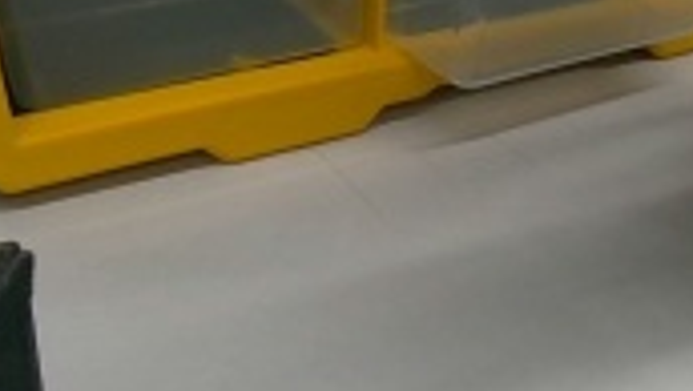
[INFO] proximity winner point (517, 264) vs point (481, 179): Point (517, 264).
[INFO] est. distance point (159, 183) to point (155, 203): 0.011 m.
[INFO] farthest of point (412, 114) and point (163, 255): Point (412, 114).
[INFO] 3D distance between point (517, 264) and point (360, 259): 0.045 m.
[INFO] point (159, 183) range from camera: 0.279 m.
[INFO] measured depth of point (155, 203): 0.270 m.
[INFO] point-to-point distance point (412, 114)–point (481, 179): 0.046 m.
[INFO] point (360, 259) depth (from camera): 0.249 m.
